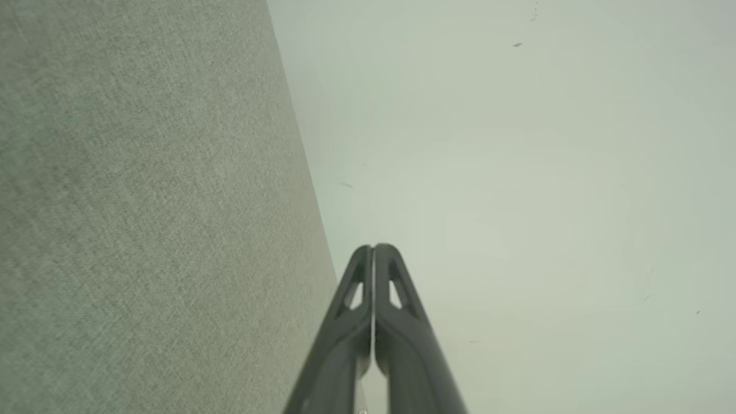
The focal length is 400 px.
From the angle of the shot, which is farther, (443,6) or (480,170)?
(480,170)

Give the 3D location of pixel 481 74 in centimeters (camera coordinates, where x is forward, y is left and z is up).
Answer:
(48.2, -13.3, 15.4)

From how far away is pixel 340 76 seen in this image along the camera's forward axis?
0.508 meters

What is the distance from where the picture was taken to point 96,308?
15.7 centimetres

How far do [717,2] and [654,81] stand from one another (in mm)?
92

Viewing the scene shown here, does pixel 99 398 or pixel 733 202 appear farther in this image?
pixel 733 202

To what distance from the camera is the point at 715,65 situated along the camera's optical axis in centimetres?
44.2

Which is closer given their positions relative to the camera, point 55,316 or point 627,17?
point 55,316

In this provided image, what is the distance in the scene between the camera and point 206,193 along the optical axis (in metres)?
0.251

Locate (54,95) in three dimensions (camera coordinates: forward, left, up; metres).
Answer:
(0.148, 0.116, 0.042)

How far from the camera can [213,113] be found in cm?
27.0

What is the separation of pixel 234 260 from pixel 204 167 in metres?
0.068

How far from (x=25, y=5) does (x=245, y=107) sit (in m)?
0.186

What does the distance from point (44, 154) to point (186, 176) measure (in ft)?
0.285

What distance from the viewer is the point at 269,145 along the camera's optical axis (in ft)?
1.221

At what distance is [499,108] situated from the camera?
1.622 feet

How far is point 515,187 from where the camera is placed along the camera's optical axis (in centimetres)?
53.4

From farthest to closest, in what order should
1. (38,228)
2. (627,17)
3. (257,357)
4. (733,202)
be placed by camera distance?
(733,202) → (627,17) → (257,357) → (38,228)

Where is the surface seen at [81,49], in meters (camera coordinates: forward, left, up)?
(0.163, 0.115, 0.063)

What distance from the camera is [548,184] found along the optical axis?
0.527 meters

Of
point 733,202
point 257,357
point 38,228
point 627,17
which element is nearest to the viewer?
point 38,228

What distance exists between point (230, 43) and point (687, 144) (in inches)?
20.54

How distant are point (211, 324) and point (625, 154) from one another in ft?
1.665
